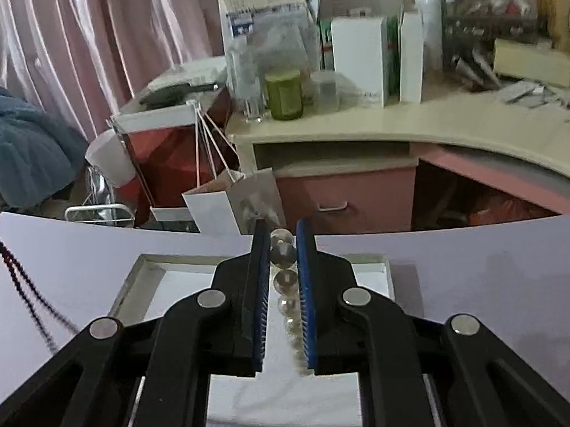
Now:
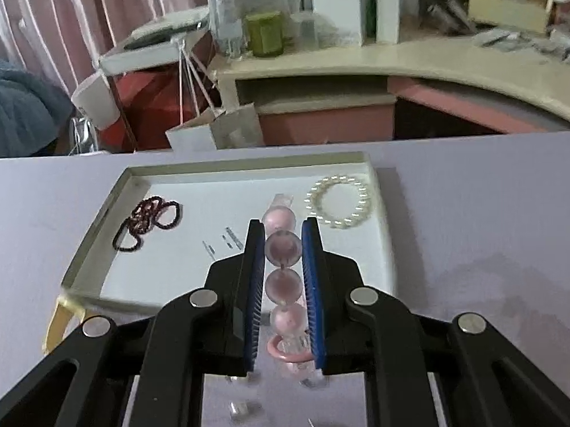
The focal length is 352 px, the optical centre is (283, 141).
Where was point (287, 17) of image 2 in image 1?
[307, 77]
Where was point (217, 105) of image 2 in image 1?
[235, 168]
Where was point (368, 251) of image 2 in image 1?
hidden
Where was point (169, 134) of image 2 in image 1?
[186, 196]
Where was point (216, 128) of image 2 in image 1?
[234, 193]
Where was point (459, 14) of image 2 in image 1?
[483, 67]
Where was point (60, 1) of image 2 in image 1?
[75, 44]
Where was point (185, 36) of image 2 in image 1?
[202, 97]
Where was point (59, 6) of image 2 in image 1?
[74, 48]
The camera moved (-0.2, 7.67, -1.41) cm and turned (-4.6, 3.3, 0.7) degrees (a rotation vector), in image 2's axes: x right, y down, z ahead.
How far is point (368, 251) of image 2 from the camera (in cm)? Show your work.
Same point in image 1: hidden, so can't triangulate
Depth by eye ≈ 29.5 cm
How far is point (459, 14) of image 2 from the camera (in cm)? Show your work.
Same point in image 1: (483, 67)
Lens distortion: too large to triangulate
Depth by eye ≈ 76.7 cm
